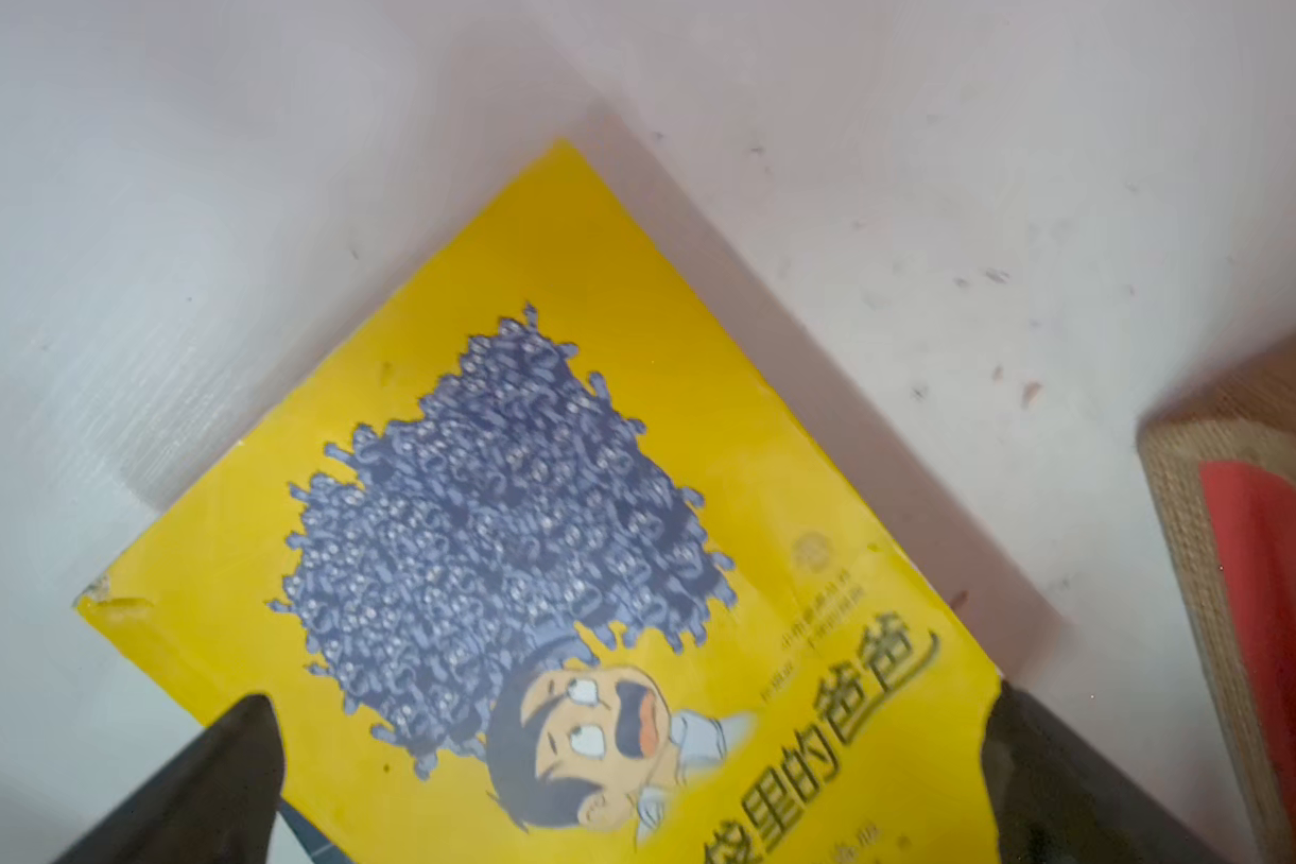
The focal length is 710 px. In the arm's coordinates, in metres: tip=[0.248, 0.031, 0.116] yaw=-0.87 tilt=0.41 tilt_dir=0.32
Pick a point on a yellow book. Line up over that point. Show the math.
Yellow book: pixel (597, 589)
Spot straight below the gripper: (577, 542)
Offset right in the image ≈ 0.004 m
Offset up in the image ≈ -0.010 m
Image right, in the arm's axes = (cos(yaw), sin(yaw)) = (cos(-0.87), sin(-0.87)) = (0.645, -0.764)
Image up, in the arm's axes = (-sin(yaw), cos(yaw)) = (0.764, 0.645)
Move = offset right × image right + offset up × image up = 0.004 × (0.645, -0.764) + (-0.010) × (0.764, 0.645) = (-0.005, -0.010) m
New position = tip + move = (0.248, 0.031) + (-0.005, -0.010) = (0.243, 0.021) m
Distance to move = √((-0.005)² + (-0.010)²) = 0.011 m
Already lined up (within 0.02 m)? 0.011 < 0.02, so yes
